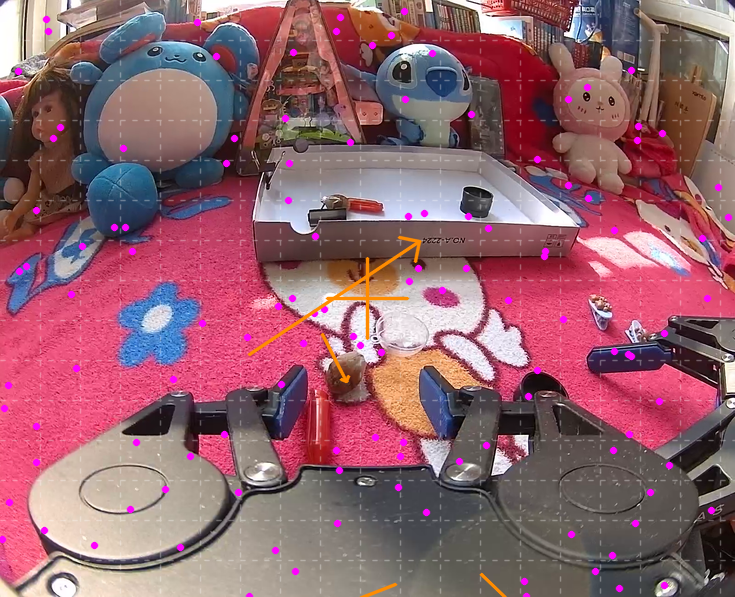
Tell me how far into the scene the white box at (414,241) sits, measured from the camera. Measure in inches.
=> It's roughly 10.5 inches from the lens.
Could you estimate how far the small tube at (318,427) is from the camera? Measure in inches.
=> About 5.8 inches.
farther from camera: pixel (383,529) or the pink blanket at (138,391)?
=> The farther one is the pink blanket at (138,391).
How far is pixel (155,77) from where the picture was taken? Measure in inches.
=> About 10.9 inches from the camera.
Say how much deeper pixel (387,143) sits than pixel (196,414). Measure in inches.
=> About 13.9 inches further away.
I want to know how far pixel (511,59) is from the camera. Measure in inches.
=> The camera is 19.1 inches from pixel (511,59).
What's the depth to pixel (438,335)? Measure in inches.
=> About 8.4 inches from the camera.
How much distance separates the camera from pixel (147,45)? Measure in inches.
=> I'd say 10.8 inches.
